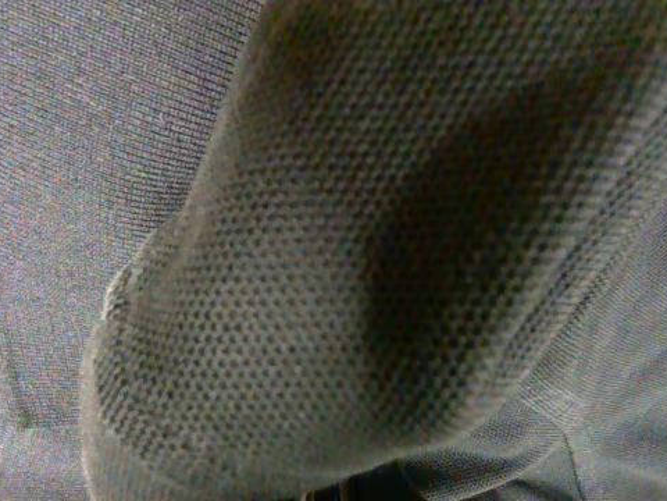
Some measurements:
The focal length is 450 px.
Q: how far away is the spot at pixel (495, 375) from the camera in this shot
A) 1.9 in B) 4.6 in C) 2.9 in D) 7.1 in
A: A
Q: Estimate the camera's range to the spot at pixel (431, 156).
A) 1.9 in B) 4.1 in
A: A
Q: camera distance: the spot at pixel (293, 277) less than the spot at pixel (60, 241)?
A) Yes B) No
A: A
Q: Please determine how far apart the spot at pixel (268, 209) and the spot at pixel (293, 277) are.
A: 0.3 in
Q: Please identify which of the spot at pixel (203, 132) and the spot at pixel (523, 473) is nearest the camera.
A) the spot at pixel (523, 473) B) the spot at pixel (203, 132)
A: B
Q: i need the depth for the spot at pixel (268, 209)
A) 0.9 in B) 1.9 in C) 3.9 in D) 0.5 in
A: B
